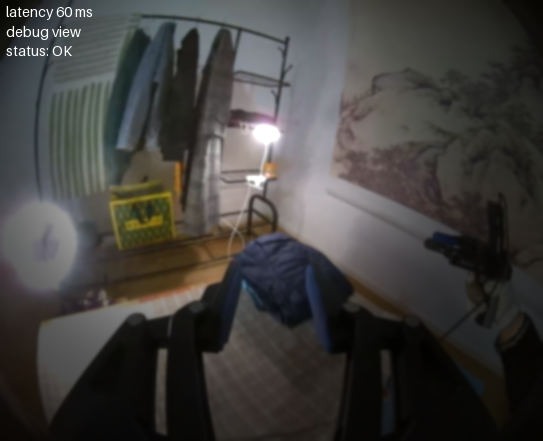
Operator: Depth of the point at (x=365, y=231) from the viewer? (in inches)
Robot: about 48.5in
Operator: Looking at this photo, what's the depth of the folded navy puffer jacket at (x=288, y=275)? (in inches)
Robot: about 24.5in
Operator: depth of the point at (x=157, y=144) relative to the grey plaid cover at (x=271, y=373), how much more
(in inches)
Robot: about 12.6in
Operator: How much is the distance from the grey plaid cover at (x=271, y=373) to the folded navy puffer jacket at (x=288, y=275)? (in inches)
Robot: about 12.0in
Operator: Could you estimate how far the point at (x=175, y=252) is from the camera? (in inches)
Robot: about 52.3in
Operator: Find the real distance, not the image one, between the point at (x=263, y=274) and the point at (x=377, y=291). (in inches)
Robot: about 38.0in
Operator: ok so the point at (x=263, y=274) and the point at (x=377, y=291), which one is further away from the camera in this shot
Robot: the point at (x=377, y=291)
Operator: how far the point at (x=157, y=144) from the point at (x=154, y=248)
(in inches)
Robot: about 32.2in
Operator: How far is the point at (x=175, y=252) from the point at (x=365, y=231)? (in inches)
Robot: about 50.5in
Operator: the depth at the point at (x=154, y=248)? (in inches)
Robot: about 49.3in
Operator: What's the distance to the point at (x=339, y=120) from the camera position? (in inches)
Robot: about 48.7in
